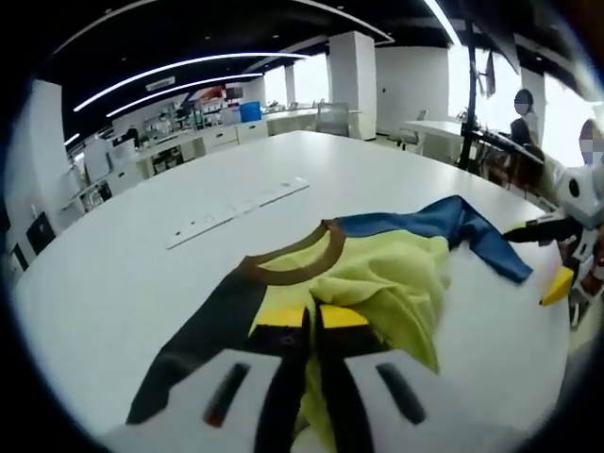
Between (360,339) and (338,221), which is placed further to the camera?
(338,221)

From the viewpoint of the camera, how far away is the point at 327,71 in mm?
4230

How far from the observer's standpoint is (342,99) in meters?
3.894

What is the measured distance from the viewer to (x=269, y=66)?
17.561 feet

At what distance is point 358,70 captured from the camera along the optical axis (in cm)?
325.8

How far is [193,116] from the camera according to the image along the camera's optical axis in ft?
13.996

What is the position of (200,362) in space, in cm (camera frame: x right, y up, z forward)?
(-9.4, -12.2, 11.9)

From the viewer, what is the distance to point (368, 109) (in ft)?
12.819

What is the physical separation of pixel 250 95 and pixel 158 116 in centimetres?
332.7

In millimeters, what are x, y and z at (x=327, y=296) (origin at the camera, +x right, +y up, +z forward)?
(11, -50, 125)

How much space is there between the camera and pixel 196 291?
193mm

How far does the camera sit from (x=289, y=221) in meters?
0.301

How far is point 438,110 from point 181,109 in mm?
6809

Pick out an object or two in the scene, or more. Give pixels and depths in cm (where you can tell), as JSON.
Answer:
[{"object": "white table", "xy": [113, 274]}, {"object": "black sleeve", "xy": [203, 340], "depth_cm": 14.1}, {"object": "person", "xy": [521, 118]}, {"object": "brown collar", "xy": [293, 264], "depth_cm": 21.8}, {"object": "blue sleeve", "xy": [444, 222], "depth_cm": 23.9}]

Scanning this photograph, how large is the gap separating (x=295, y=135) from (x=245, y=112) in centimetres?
175.1

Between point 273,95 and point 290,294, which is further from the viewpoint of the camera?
point 273,95

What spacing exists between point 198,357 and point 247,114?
103.88 inches

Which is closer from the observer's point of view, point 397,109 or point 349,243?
point 349,243
